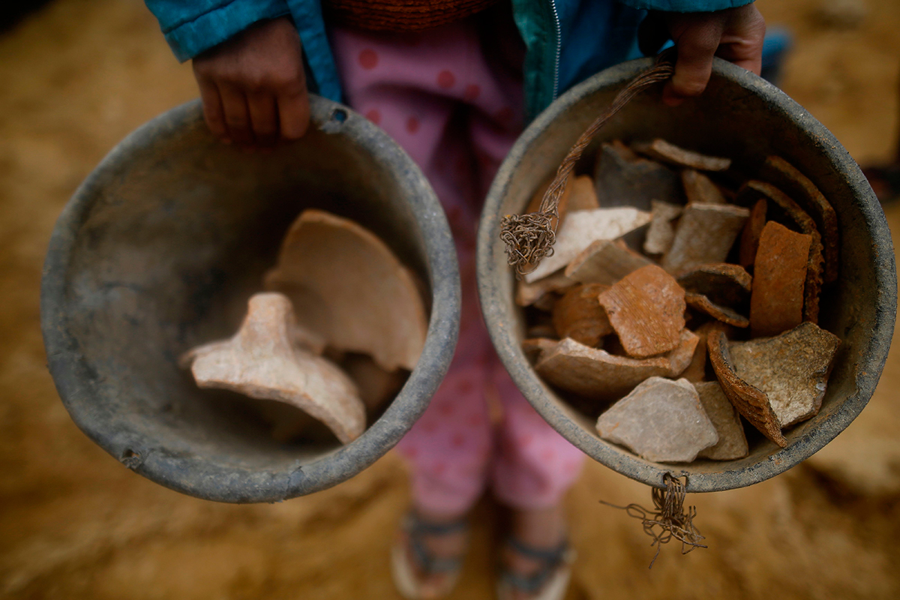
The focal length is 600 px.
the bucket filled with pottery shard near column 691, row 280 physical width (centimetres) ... 28.9
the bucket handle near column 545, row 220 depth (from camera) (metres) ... 0.380
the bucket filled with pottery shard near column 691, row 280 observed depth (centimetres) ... 41.9
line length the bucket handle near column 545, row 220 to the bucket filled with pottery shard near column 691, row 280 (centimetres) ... 12.0
